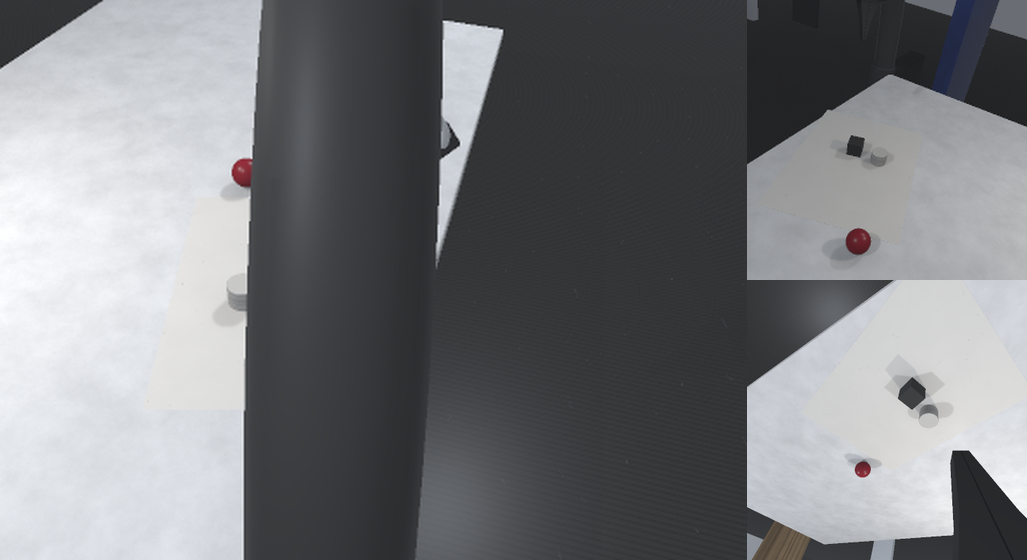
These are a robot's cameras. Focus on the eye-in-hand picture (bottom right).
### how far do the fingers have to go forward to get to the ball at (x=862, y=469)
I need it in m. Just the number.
0.274

